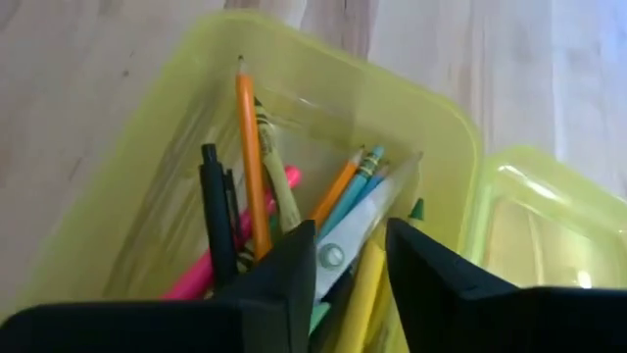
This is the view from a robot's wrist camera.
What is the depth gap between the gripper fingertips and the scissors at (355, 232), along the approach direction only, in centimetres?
2.9

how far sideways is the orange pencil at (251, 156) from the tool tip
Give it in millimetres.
left: 39

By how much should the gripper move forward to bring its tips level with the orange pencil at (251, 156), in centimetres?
3.1

